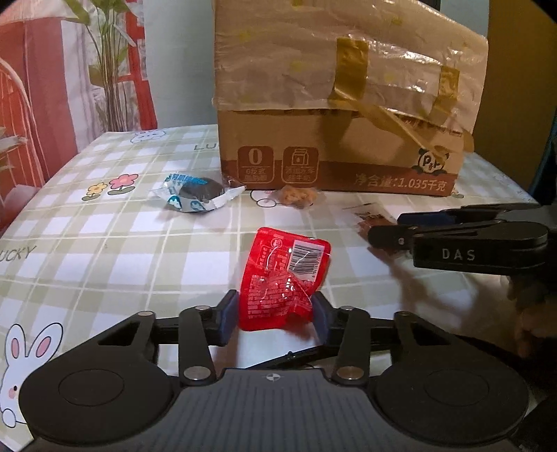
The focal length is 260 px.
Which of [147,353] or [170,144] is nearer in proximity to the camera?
[147,353]

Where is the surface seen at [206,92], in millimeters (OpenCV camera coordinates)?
(-340, -714, 1140)

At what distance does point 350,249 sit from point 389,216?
0.073m

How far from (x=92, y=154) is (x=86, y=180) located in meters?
0.118

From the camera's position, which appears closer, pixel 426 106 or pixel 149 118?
pixel 426 106

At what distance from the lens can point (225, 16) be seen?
155 mm

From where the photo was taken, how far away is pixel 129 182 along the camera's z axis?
0.289 m

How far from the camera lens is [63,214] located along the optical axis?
0.239m

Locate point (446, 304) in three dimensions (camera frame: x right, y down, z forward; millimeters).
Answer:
(135, 54, 168)

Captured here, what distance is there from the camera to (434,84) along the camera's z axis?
18.9cm

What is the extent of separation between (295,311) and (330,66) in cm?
19.6

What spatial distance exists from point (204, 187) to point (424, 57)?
0.795 ft

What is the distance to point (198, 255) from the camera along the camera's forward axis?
202mm

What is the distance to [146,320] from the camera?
0.276ft

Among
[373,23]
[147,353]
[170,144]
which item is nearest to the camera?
[147,353]

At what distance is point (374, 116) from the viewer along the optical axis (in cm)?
20.1

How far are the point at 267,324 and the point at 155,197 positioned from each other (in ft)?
0.638

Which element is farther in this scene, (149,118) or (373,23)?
(149,118)

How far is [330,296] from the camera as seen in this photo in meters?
0.176

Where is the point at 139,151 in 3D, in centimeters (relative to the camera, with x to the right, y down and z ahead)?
(-22.0, -13.5, 36.8)

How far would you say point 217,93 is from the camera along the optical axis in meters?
0.204

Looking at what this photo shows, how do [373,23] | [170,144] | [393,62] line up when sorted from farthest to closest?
[170,144] > [393,62] > [373,23]

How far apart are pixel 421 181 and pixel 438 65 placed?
0.138 meters
